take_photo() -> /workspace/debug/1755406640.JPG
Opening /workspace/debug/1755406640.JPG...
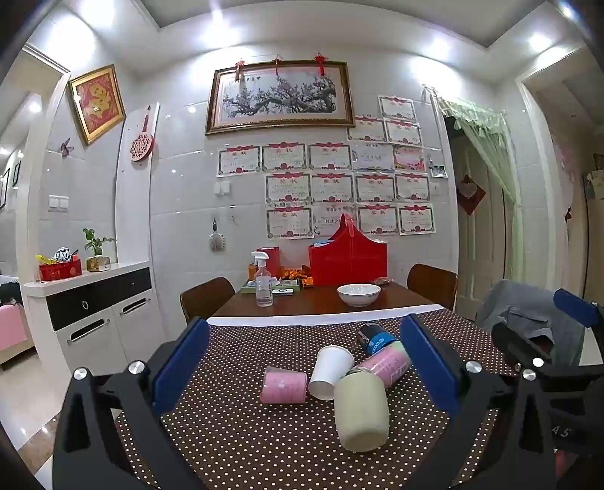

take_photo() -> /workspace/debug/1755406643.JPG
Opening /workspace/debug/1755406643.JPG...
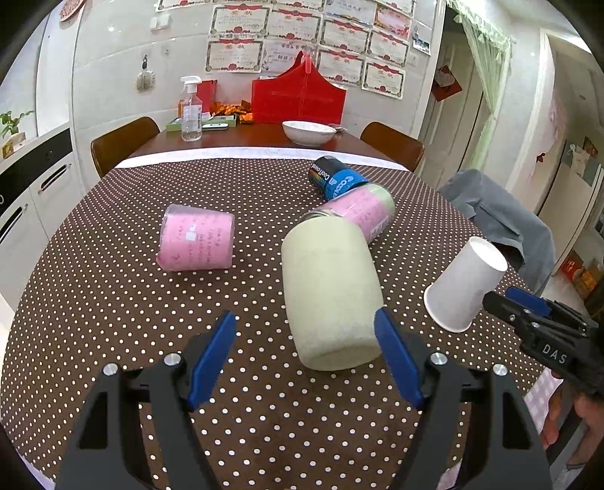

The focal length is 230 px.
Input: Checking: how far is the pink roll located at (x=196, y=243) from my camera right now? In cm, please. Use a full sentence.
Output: By my estimate, the pink roll located at (x=196, y=243) is 19 centimetres from the camera.
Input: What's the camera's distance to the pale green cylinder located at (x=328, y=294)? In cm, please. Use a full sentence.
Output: Measured from the camera, the pale green cylinder located at (x=328, y=294) is 15 centimetres away.
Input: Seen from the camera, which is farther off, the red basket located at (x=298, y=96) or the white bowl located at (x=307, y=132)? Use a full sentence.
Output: Measured from the camera, the farther of the red basket located at (x=298, y=96) and the white bowl located at (x=307, y=132) is the red basket.
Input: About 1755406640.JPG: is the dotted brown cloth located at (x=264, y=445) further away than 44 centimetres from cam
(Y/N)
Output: N.
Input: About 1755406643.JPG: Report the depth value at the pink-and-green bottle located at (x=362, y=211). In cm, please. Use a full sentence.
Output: From where the picture was taken, the pink-and-green bottle located at (x=362, y=211) is about 24 centimetres away.
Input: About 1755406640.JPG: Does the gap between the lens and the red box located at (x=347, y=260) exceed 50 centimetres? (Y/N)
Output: Y.
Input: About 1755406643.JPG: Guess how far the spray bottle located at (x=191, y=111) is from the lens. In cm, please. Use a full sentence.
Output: In camera coordinates, the spray bottle located at (x=191, y=111) has a depth of 55 centimetres.
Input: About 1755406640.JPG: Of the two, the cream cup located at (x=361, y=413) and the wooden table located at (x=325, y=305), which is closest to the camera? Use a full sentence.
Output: Of the two, the cream cup located at (x=361, y=413) and the wooden table located at (x=325, y=305), the one nearest the camera is the cream cup.
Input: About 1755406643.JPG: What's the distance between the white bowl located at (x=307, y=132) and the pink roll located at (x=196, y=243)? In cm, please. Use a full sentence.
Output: The white bowl located at (x=307, y=132) and the pink roll located at (x=196, y=243) are 54 centimetres apart.
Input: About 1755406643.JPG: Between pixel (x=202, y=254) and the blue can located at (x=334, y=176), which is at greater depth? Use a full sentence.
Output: Checking pixel (x=202, y=254) against the blue can located at (x=334, y=176), the farther from the camera turns out to be the blue can located at (x=334, y=176).
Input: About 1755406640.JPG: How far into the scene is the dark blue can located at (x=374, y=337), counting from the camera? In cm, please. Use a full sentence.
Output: From where the picture was taken, the dark blue can located at (x=374, y=337) is about 46 centimetres away.
